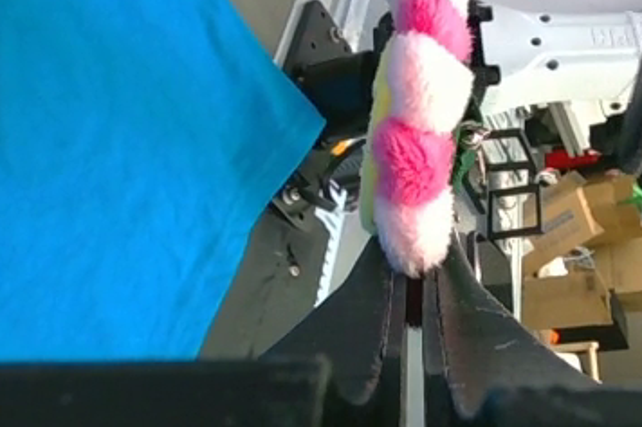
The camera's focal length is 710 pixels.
**what's the side-to-side gap from the fingers to the blue cloth at (64, 132)
Report lengths in cm.**
16.8 cm left

**Does the TCP fall short of the blue cloth at (64, 132) after 30 cm along its heading? Write 1 for yes and 0 for no.**
0

